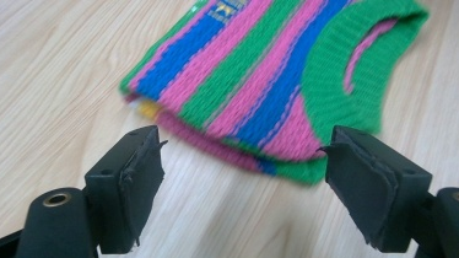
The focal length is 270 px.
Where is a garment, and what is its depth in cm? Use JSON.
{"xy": [260, 74], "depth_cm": 14.4}
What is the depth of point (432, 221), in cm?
6.4
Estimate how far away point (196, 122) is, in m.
0.136
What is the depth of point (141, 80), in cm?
14.2
